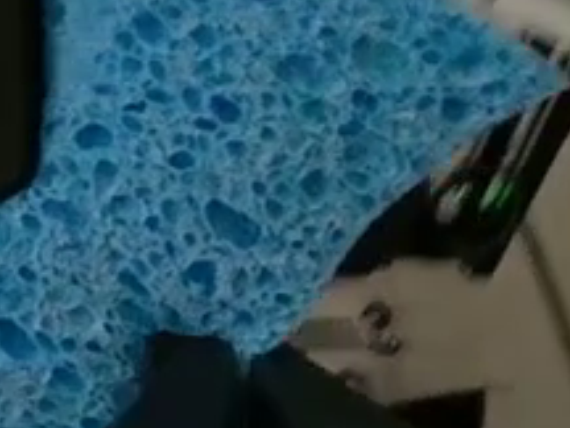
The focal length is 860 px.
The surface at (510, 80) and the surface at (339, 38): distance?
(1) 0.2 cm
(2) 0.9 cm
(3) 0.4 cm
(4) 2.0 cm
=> (4) 2.0 cm
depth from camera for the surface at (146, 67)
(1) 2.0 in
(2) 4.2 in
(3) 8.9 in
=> (2) 4.2 in
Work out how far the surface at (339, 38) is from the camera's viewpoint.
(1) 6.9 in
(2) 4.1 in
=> (2) 4.1 in
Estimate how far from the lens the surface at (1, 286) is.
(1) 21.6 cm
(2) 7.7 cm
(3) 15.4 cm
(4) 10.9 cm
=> (4) 10.9 cm
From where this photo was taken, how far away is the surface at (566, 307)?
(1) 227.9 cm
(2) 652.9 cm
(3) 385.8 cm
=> (1) 227.9 cm
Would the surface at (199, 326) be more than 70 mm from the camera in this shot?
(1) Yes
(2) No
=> (1) Yes
